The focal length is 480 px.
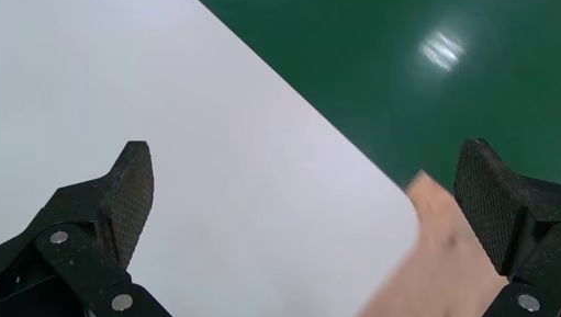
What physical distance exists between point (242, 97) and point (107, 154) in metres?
0.163

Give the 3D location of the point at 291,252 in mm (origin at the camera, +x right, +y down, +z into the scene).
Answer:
(11, 95, 493)

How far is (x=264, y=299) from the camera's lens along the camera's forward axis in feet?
1.546

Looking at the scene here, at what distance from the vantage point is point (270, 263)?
1.593 ft

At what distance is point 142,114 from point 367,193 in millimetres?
261

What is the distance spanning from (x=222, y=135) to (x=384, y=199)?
19.3cm

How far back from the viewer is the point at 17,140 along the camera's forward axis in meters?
0.475

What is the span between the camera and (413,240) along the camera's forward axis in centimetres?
52.2

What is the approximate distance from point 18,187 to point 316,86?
1.391 feet

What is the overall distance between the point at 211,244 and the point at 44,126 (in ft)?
0.687

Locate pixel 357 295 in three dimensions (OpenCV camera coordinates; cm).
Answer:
(7.7, 13.8, 49.1)

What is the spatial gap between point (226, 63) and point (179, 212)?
0.624 feet

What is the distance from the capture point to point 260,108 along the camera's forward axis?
0.554 meters

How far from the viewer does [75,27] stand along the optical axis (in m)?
0.537

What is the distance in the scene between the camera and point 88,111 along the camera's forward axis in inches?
19.80

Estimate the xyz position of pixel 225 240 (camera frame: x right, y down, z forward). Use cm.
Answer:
(-5.5, 8.2, 48.6)

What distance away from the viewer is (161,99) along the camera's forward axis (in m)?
0.529

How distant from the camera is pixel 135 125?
51.2cm
